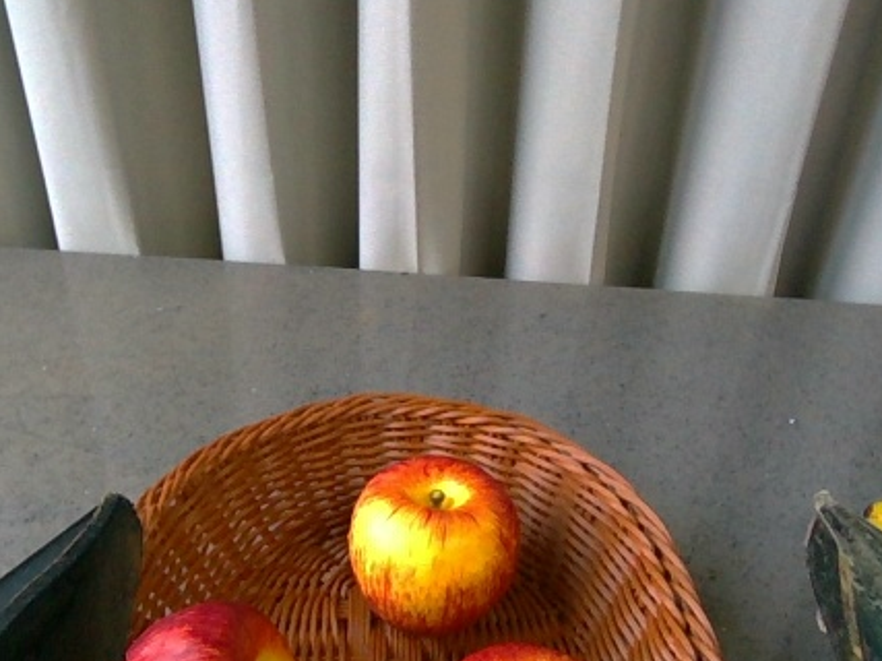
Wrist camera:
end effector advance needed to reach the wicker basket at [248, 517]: 22.9cm
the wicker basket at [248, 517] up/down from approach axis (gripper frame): Down 19.9cm
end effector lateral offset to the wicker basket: Left 7.7cm
